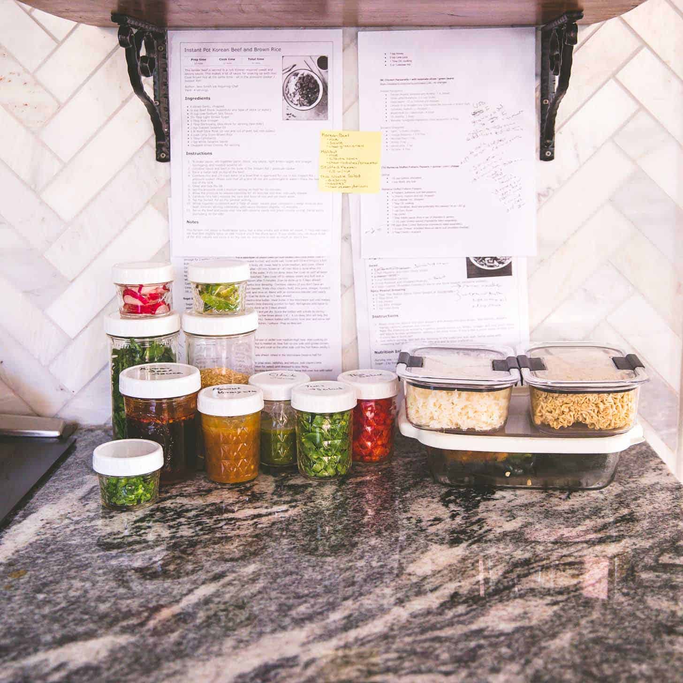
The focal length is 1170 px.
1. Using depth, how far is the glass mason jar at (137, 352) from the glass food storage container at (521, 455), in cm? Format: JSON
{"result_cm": 43.9}
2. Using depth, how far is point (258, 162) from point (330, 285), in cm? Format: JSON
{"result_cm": 16.9}
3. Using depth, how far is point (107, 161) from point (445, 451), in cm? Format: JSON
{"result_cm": 52.5}
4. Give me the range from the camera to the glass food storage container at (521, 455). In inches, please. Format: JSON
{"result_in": 49.2}
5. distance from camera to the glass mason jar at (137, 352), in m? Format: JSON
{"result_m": 1.308}
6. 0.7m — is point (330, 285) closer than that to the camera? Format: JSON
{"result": false}
